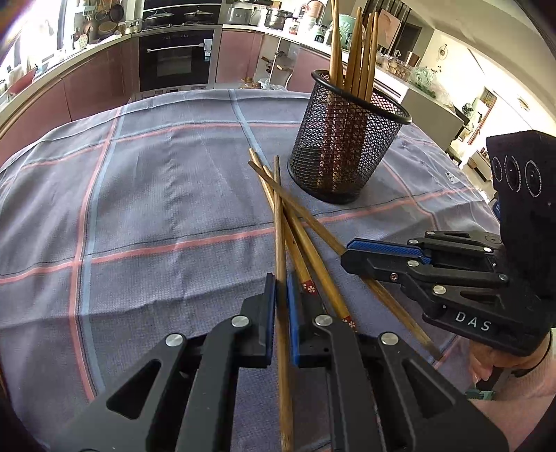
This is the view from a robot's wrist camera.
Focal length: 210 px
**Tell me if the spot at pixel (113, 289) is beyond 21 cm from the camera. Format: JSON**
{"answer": false}

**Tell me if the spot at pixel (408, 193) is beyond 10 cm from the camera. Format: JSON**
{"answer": true}

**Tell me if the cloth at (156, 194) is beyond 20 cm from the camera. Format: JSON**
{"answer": false}

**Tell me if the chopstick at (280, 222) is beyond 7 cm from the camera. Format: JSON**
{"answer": true}

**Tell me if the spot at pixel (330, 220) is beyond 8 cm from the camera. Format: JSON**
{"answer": true}

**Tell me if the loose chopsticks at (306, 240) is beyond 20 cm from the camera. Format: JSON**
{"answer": false}

